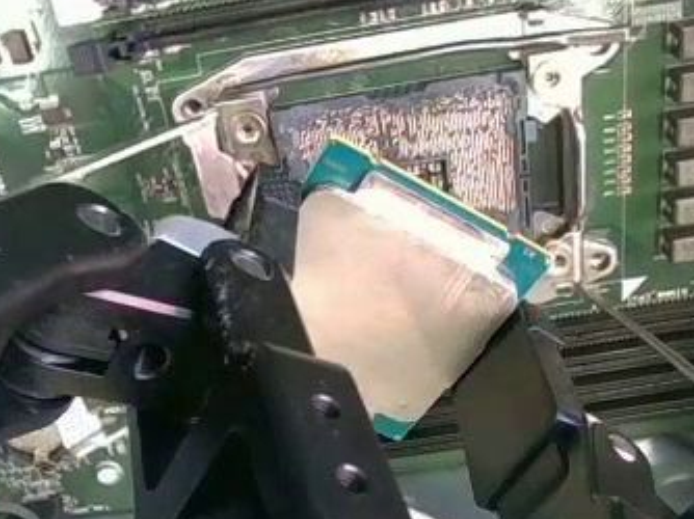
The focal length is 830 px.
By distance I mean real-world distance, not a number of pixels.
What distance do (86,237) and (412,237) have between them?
5.7 cm

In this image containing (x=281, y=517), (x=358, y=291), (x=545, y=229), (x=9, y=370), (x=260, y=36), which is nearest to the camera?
(x=281, y=517)

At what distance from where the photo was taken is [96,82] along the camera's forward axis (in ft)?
0.628

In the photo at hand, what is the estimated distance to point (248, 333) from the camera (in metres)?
0.096

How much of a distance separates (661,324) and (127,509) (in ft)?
0.548

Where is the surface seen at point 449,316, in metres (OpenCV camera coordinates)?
(0.018, 0.010, 0.146)

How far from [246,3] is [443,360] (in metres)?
0.089

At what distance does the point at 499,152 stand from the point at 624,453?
0.098 metres

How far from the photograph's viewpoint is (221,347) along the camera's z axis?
0.313 feet

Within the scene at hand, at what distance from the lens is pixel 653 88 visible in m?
0.196

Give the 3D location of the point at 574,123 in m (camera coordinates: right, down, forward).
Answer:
(0.052, -0.031, 0.193)

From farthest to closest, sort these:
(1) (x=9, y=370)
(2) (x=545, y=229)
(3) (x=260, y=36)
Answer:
(2) (x=545, y=229) > (3) (x=260, y=36) > (1) (x=9, y=370)

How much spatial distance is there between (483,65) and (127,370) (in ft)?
0.395

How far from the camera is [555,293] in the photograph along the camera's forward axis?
0.715 feet

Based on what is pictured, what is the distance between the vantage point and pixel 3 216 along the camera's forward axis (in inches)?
3.72

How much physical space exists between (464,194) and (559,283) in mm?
37

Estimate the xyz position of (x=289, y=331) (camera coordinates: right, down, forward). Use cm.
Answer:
(-0.7, 0.9, 10.1)

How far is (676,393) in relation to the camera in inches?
9.24

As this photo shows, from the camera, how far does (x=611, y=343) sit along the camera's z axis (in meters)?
0.227

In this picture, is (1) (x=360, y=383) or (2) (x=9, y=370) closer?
(2) (x=9, y=370)

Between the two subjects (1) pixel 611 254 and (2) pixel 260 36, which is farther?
(1) pixel 611 254

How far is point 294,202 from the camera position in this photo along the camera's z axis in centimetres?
13.5
